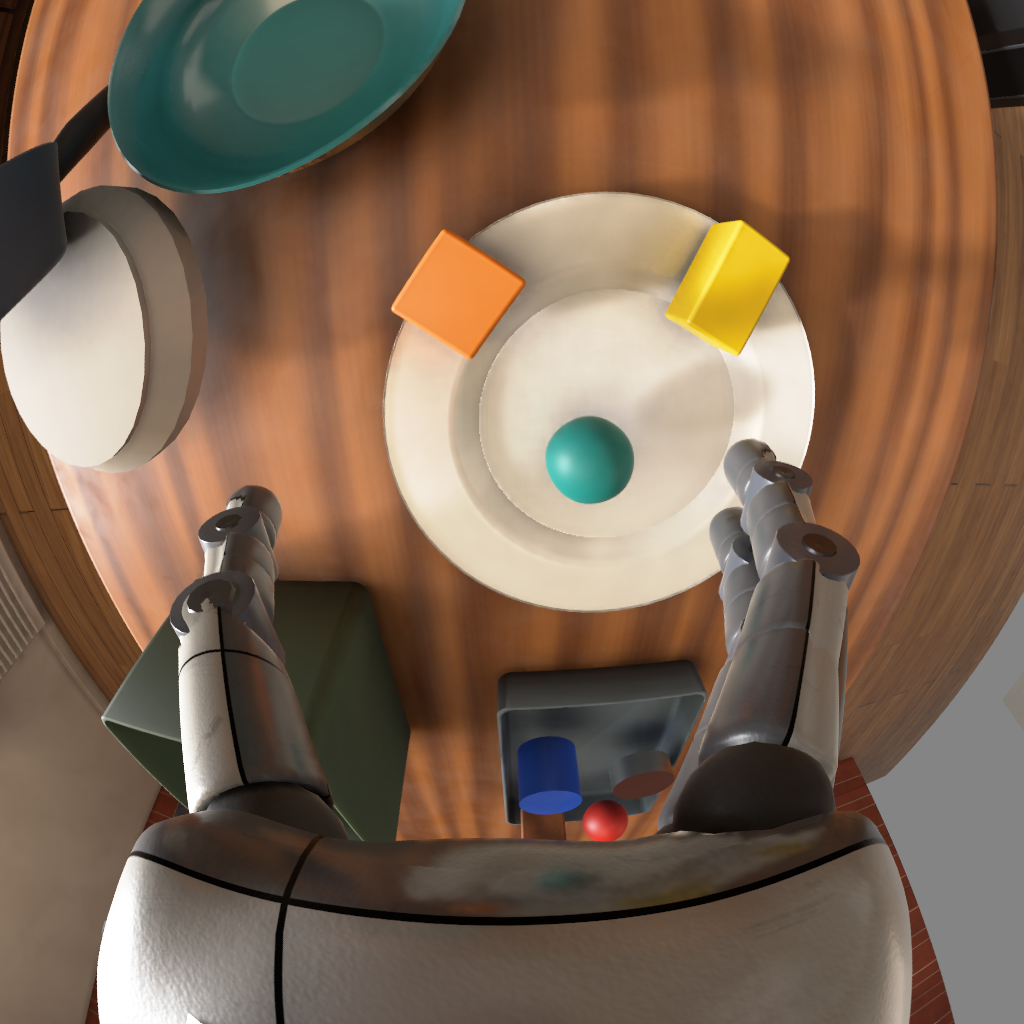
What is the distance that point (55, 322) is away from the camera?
11.5 centimetres

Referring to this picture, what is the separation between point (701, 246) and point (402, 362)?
14.0 centimetres

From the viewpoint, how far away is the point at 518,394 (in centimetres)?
21.1

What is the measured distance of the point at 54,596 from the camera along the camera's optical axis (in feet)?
4.065

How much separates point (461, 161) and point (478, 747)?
418 millimetres

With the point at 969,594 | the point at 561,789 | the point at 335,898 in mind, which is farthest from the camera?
the point at 969,594

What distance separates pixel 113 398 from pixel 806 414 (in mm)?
329

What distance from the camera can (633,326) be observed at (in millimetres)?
194

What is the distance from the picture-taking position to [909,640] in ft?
4.774

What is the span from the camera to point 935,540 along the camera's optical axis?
1.177m

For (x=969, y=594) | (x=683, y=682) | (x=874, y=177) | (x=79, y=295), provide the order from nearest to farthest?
(x=79, y=295) → (x=874, y=177) → (x=683, y=682) → (x=969, y=594)

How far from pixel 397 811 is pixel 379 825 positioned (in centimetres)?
4.7

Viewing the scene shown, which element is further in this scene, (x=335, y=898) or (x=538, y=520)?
(x=538, y=520)

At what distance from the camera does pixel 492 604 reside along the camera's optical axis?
28.1 centimetres

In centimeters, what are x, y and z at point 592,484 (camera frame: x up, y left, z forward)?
(1.1, -3.2, 17.9)

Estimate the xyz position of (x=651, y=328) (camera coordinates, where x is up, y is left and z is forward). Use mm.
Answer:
(86, -65, 195)

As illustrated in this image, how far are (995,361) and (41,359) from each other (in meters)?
1.996

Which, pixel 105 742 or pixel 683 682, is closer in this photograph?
pixel 683 682

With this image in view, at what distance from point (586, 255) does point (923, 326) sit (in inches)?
9.02

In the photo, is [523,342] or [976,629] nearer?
[523,342]

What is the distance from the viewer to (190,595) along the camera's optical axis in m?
0.075

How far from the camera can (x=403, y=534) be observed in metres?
0.254

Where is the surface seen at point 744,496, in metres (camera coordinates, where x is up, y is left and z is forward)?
(0.004, -0.060, 0.108)
